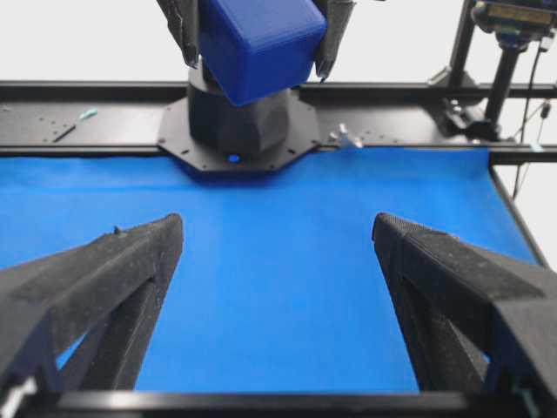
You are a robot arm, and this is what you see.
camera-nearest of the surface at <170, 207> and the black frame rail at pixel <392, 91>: The surface at <170, 207>.
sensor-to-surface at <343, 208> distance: 618 mm.
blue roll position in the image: Blue roll not visible.
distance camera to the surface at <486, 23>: 441 mm.
